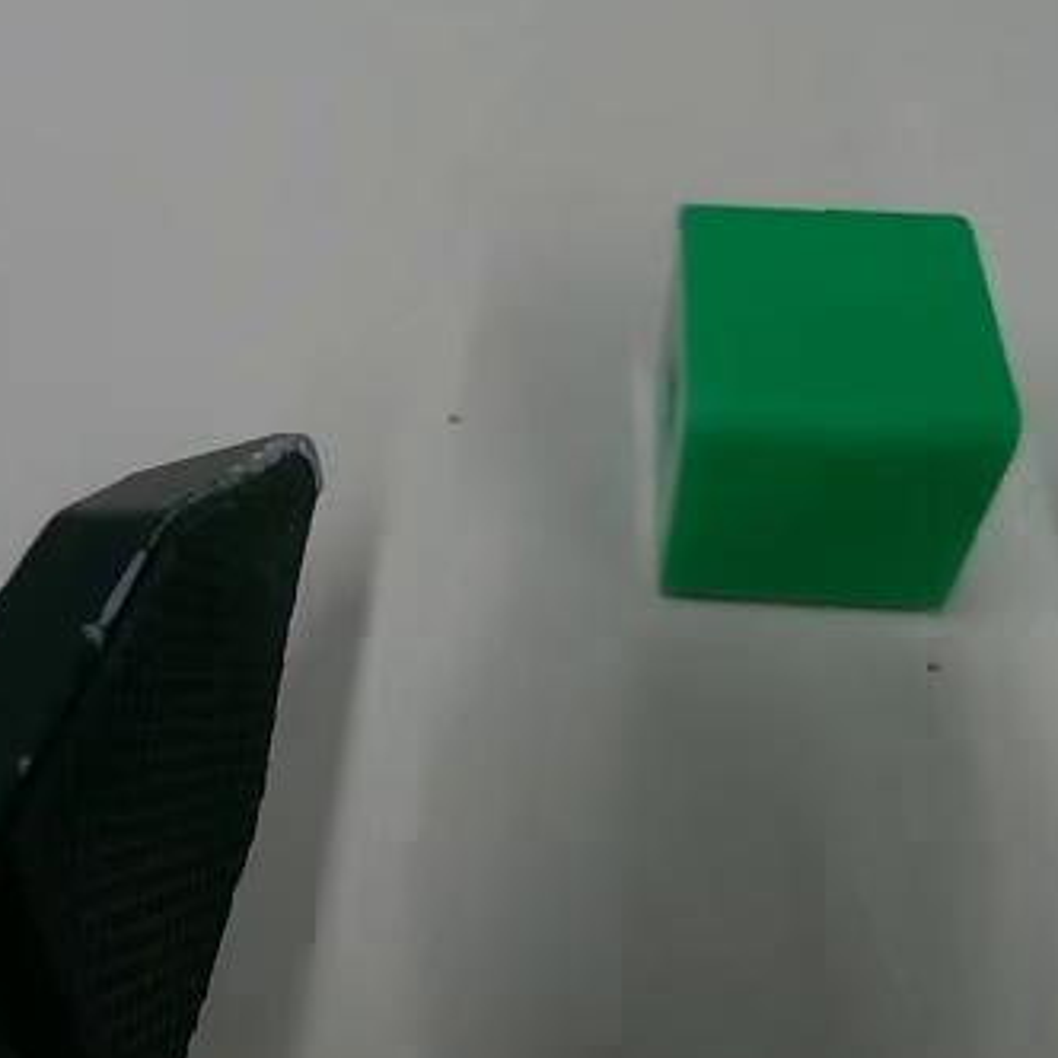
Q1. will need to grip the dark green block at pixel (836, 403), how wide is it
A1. 3 cm

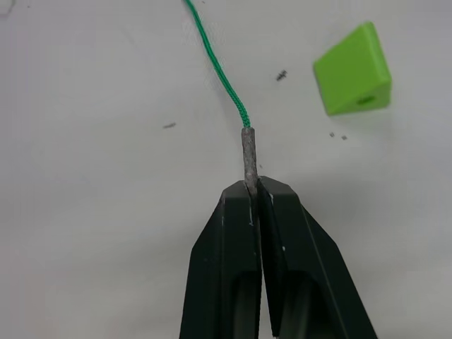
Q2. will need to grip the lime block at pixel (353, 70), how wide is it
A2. 3 cm

